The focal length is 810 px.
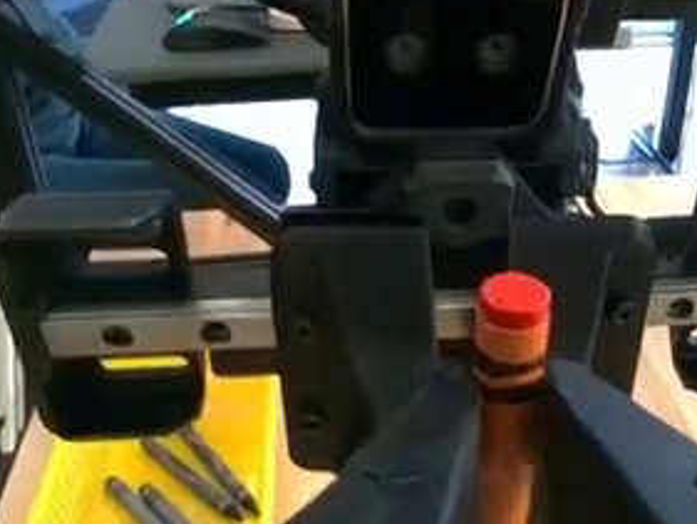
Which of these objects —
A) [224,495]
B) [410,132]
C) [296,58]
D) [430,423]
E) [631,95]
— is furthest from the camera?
[631,95]

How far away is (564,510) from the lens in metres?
0.090

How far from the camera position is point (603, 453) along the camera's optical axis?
0.075m

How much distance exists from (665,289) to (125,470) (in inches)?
15.64

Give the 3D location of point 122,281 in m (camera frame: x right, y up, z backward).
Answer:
(-0.047, -0.004, -0.177)

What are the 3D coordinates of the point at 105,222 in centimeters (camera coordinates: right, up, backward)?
(-4.5, 0.8, -15.9)

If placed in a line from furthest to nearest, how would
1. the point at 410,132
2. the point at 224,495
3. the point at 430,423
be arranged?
1. the point at 224,495
2. the point at 410,132
3. the point at 430,423

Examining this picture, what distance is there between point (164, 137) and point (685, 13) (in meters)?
0.707

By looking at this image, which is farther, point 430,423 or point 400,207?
point 400,207

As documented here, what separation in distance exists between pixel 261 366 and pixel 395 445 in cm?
10.9

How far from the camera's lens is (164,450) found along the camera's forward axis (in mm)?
496

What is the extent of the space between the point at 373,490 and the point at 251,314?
106mm

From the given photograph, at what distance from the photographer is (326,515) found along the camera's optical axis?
65 millimetres

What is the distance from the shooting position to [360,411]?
15.1cm

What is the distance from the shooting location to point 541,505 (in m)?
0.106

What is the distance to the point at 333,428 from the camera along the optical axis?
0.163 metres

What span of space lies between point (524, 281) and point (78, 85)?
18.73 inches

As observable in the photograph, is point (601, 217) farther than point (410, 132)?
No

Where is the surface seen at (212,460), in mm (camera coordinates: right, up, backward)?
(-79, -117, -487)

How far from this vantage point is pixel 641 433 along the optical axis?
79mm

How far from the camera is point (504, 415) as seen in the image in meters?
0.099
